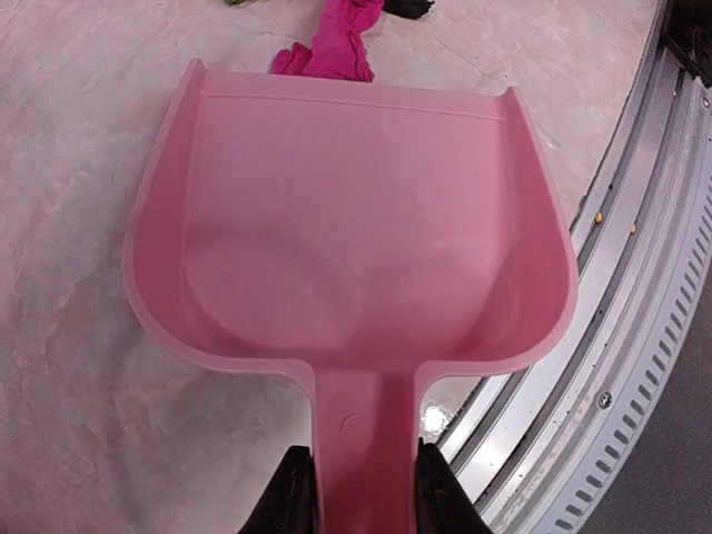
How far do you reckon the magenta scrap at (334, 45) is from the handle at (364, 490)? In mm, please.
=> 184
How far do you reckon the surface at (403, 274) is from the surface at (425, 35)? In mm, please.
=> 150
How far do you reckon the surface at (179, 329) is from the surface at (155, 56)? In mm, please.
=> 163
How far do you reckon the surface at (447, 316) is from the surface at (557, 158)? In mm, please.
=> 134
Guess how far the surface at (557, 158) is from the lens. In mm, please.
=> 201
